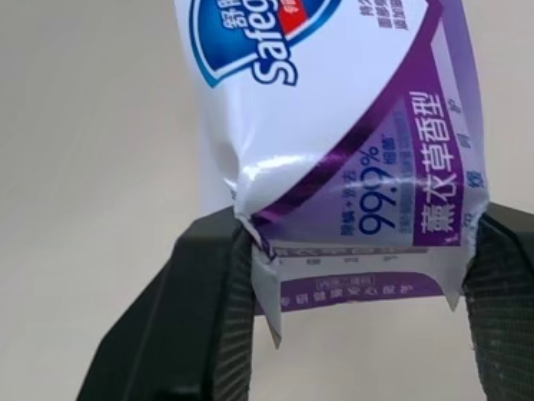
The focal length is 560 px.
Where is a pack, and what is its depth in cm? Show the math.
Location: (324, 36)
Opposite edges: (198, 95), (468, 36)
Apparent size = sqrt((468 - 198)**2 + (95 - 36)**2) = 276 px
Real size ~ 4.7 cm
Distance from the camera = focal length * real size / apparent size = 560 * 4.7 / 276 = 9.5 cm
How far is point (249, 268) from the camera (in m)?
0.086
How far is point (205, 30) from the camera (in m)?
0.094
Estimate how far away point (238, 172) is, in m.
0.084
